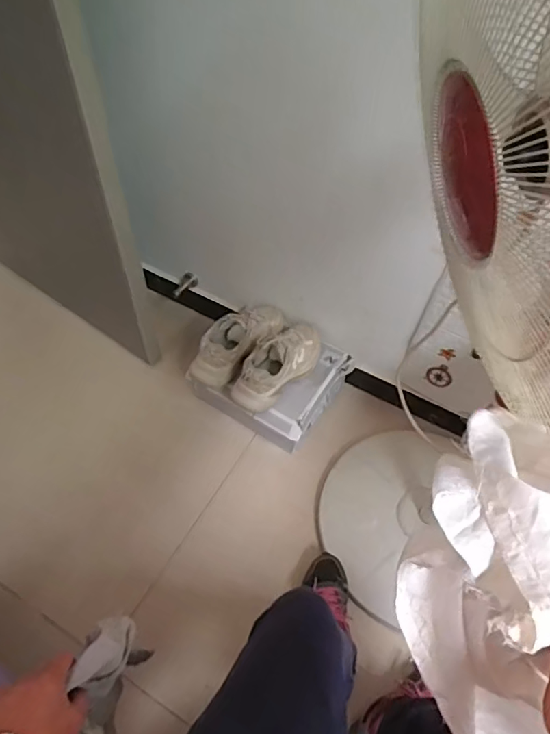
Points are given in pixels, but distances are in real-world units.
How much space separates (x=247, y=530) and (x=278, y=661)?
1.924 feet

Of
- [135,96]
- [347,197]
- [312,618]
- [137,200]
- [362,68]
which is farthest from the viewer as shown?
[347,197]

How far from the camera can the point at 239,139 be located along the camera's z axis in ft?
4.093

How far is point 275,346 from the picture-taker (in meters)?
1.075

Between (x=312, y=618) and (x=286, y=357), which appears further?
(x=286, y=357)

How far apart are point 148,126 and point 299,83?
1.348ft

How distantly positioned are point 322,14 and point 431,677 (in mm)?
1361

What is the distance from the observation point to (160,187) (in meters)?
1.187

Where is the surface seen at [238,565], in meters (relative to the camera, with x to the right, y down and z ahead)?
(-0.076, 0.413, 1.052)

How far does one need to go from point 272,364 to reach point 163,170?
52.1 cm

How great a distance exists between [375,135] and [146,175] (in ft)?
2.108

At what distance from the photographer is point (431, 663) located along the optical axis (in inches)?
12.25

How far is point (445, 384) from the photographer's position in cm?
109.9

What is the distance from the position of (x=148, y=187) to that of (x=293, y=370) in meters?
0.539

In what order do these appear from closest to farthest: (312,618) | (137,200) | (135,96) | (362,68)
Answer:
(312,618)
(135,96)
(137,200)
(362,68)

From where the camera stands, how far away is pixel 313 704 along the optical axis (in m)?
0.467

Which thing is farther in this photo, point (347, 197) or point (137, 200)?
point (347, 197)

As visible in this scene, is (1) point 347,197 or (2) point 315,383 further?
(1) point 347,197

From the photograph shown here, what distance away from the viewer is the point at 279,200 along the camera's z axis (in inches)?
55.13

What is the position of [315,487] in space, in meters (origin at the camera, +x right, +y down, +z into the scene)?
(0.092, 0.272, 1.144)

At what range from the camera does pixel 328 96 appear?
130.1cm

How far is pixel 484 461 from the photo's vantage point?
0.965 ft

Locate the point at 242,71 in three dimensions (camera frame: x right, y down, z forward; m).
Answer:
(-0.075, -0.685, 1.171)
